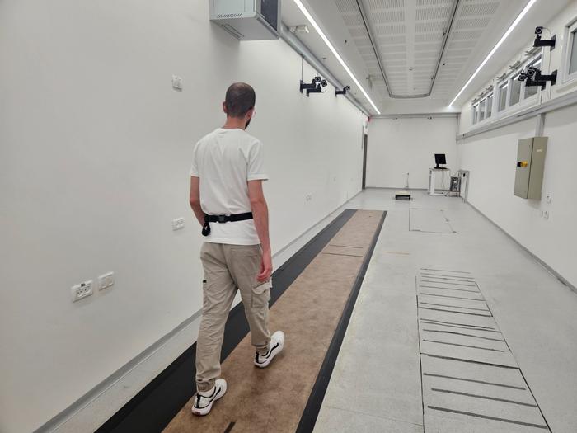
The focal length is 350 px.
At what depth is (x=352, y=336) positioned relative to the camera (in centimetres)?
265

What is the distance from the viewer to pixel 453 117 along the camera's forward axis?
13.0 meters

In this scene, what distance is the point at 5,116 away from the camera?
1.48 metres

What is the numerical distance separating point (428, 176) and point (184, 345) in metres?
12.9

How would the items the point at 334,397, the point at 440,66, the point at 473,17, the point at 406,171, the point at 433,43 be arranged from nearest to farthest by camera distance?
1. the point at 334,397
2. the point at 473,17
3. the point at 433,43
4. the point at 440,66
5. the point at 406,171

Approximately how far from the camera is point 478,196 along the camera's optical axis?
334 inches

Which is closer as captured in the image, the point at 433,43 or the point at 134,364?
the point at 134,364

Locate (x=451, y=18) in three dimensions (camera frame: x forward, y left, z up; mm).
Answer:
(4809, -2210, 2686)

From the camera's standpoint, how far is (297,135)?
17.1 feet

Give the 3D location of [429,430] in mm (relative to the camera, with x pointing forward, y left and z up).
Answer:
(1745, -697, -1056)

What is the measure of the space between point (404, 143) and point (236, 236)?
13.2 m

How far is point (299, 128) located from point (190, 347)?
3.73m

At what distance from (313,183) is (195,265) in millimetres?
3743

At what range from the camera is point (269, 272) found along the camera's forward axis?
1.93 meters

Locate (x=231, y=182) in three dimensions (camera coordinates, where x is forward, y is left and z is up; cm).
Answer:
(176, 29, 17)

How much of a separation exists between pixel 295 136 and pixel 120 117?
10.9 ft

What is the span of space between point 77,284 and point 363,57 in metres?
6.50

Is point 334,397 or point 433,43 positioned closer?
point 334,397

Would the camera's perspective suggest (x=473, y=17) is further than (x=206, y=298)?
Yes

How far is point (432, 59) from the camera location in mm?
6906

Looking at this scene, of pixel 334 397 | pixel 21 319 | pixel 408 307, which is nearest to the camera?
pixel 21 319

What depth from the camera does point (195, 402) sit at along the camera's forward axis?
1826 millimetres

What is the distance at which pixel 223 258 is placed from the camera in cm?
185
